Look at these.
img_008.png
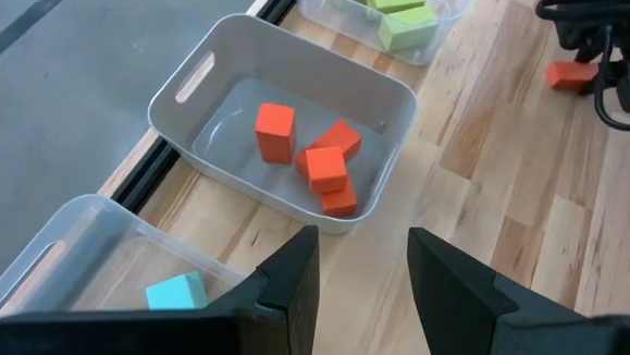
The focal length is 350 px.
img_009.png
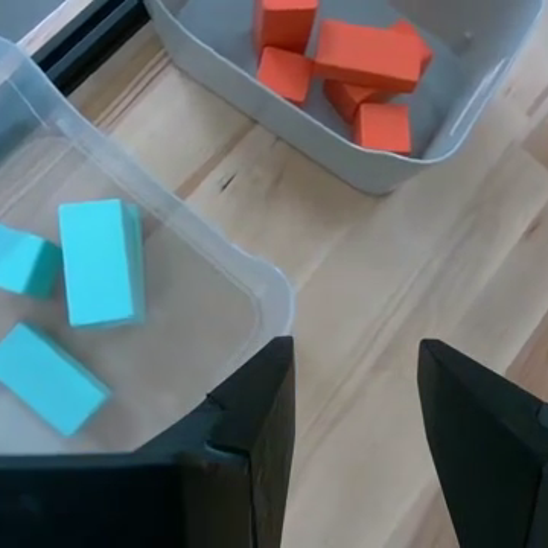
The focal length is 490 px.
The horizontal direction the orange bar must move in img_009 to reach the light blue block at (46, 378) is left.
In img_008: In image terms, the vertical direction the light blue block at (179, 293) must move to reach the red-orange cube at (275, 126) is up.
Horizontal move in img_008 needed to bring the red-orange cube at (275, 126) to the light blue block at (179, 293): left.
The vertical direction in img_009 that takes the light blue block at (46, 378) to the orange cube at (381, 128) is up.
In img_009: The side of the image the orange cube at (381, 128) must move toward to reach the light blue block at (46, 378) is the left.
